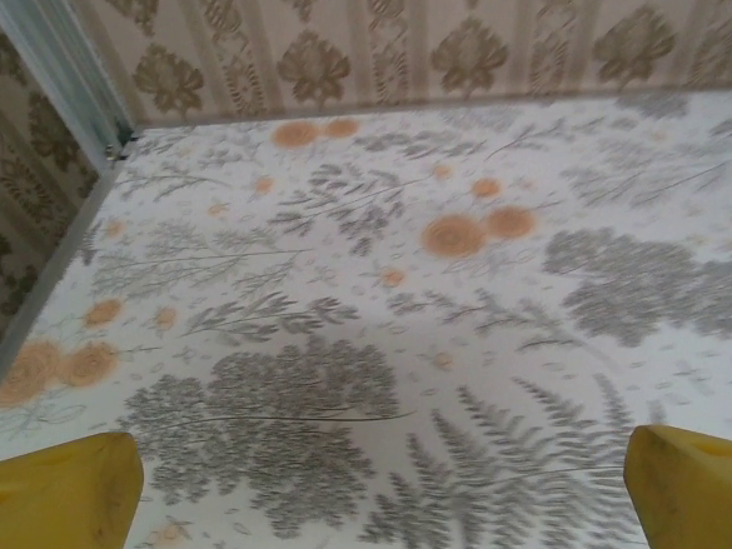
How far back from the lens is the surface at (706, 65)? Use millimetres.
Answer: 427 millimetres from the camera.
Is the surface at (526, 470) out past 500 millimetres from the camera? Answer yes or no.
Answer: no
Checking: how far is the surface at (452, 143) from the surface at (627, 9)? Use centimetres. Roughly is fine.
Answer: My estimate is 18 centimetres.
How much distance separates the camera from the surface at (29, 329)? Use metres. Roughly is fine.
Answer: It's 0.32 metres away.
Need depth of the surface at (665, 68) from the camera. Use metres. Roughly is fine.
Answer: 0.43 metres.
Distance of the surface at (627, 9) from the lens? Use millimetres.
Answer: I'd estimate 396 millimetres.
